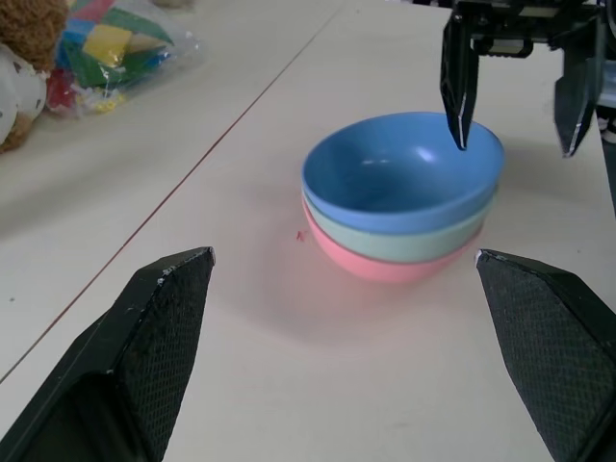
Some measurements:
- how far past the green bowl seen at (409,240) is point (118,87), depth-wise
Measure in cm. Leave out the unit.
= 23.6
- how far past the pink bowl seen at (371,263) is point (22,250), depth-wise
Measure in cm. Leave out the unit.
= 7.3
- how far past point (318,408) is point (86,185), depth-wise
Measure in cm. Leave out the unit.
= 13.1
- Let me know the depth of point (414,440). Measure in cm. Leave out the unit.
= 21.3
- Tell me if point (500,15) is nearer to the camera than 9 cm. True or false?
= false
